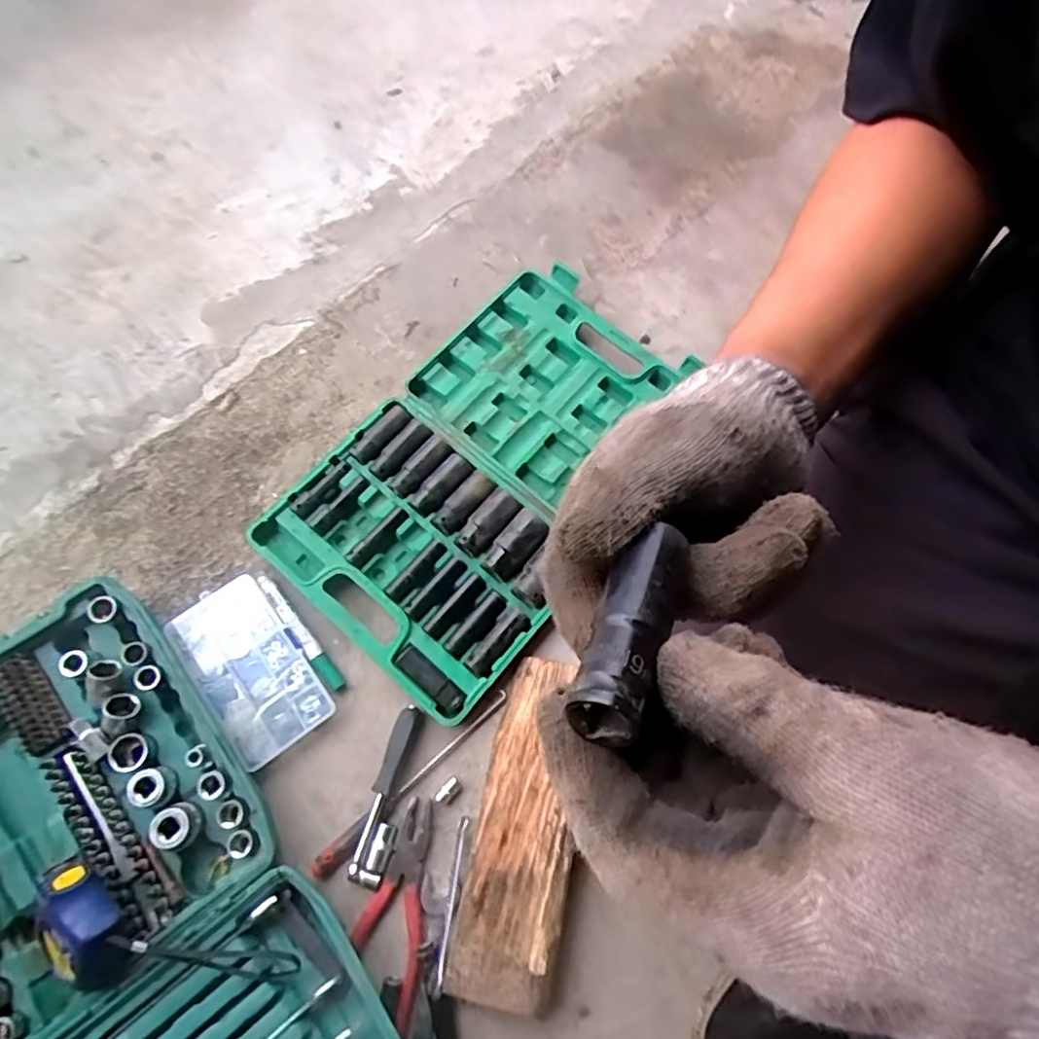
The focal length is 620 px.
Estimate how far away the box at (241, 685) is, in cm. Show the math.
Opposite edges: (211, 592), (302, 738)
Real size across the view ≈ 17.4 cm
Apparent size = √((302 - 211)² + (738 - 592)²) = 172 px
Distance = focal length × real size / apparent size = 620 × 17.4 / 172 = 62.7 cm
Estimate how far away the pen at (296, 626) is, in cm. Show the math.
Opposite edges: (257, 576), (343, 691)
Real size across the view ≈ 14.8 cm
Apparent size = √((343 - 257)² + (691 - 576)²) = 144 px
Distance = focal length × real size / apparent size = 620 × 14.8 / 144 = 63.7 cm
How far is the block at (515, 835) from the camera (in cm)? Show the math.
Opposite edges: (564, 662), (495, 1011)
Real size across the view ≈ 32.9 cm
Apparent size = √((564 - 495)² + (1011 - 662)²) = 356 px
Distance = focal length × real size / apparent size = 620 × 32.9 / 356 = 57.3 cm
